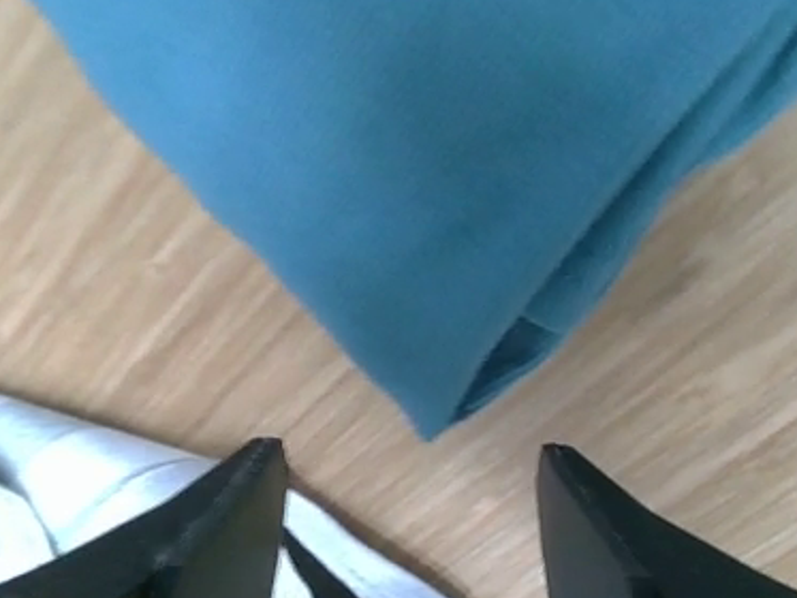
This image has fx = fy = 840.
### How far does the TCP still need to travel forward to reach the level of the teal cloth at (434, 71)? Tell me briefly.
About 4.1 centimeters.

### Estimate the left/right move needed to align the gripper with the teal cloth. Tell me briefly.
0.5 centimeters right, approximately.

